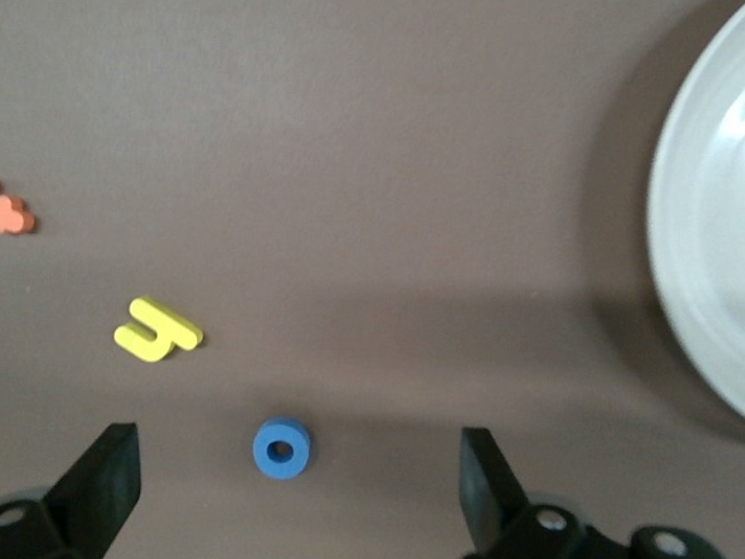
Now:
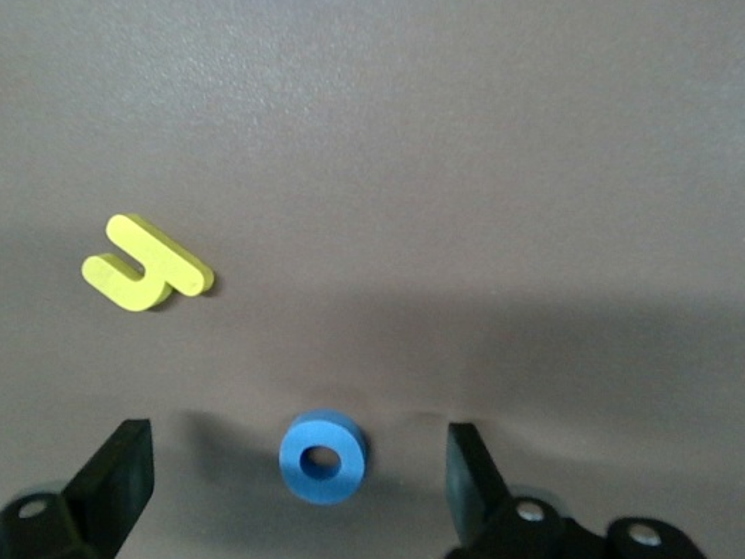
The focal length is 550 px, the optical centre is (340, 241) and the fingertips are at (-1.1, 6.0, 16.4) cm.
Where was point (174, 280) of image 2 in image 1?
[177, 340]
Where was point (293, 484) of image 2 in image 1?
[263, 467]
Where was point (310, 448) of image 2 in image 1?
[273, 442]
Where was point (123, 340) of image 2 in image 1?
[143, 380]
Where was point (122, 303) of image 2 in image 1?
[142, 356]
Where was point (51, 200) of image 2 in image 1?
[88, 288]
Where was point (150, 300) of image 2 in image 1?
[161, 354]
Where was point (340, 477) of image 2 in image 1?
[293, 461]
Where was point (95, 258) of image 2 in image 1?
[122, 327]
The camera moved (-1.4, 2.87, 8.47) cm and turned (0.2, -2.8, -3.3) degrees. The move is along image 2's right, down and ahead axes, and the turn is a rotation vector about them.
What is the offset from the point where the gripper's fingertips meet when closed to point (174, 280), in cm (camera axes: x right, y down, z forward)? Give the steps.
In image 1: (177, 340)
Lens distortion: small
With the camera's turn undone = (177, 340) rotated by (-0.2, 2.8, 3.3) degrees = (200, 332)
Parallax in y = 332 - 280 = 52 px
Pixels from centre = 332 - 241 = 91 px
Depth = (focal length * move down - pixels from centre * move ahead) / parallax = (550 * 2.87 - 91 * 8.47) / 52 = (1578.5 - 770.77) / 52 = 807.73 / 52 = 15.5 cm
Right of the camera = (x - centre x) * depth / focal length = (174 - 340) * 15.5 / 550 = -4.7 cm
Down from the camera = (y - centre y) * depth / focal length = (280 - 241) * 15.5 / 550 = 1.1 cm
From the fingertips = (right, down, depth) - fingertips = (-4.7, 1.1, 15.5) - (-1.1, 6.0, 16.4) = (-3.6, -4.9, -0.9) cm
If I closed now, would that point be between the fingertips? no
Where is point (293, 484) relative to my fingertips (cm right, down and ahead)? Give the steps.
In image 1: (263, 467)
Lens distortion: small
With the camera's turn undone = (263, 467) rotated by (-0.2, 2.8, 3.3) degrees = (277, 464)
Parallax in y = 464 - 484 = -20 px
Pixels from centre = 464 - 241 = 223 px
Depth = (focal length * move down - pixels from centre * move ahead) / parallax = (550 * 2.87 - 223 * 8.47) / (-20) = (1578.5 - 1888.81) / (-20) = -310.31 / (-20) = 15.5 cm
Right of the camera = (x - centre x) * depth / focal length = (293 - 340) * 15.5 / 550 = -1.3 cm
Down from the camera = (y - centre y) * depth / focal length = (484 - 241) * 15.5 / 550 = 6.8 cm
From the fingertips = (right, down, depth) - fingertips = (-1.3, 6.8, 15.5) - (-1.1, 6.0, 16.4) = (-0.2, 0.8, -0.9) cm
If I closed now, would that point be between the fingertips? yes
